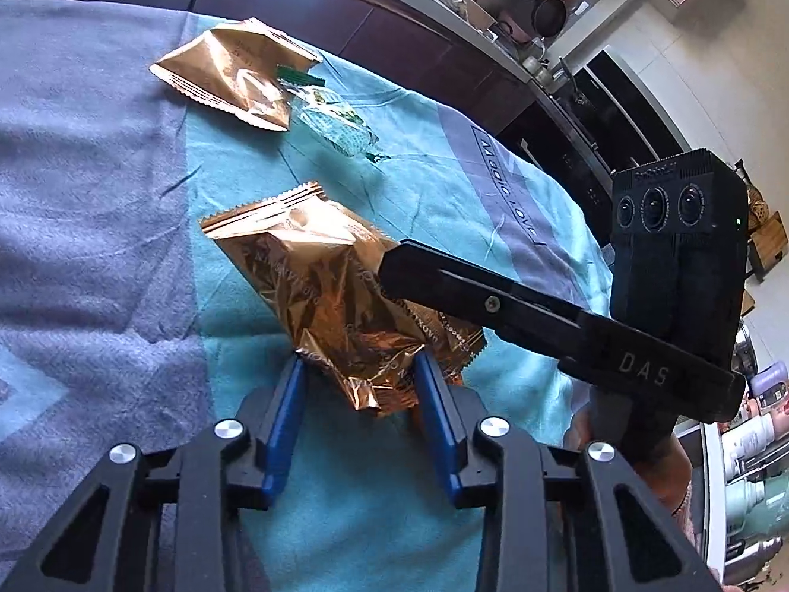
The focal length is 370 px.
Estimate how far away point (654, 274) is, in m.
0.127
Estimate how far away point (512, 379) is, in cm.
20.8
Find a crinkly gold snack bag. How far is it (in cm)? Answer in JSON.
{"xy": [339, 297], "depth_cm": 12.1}
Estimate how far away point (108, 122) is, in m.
0.128
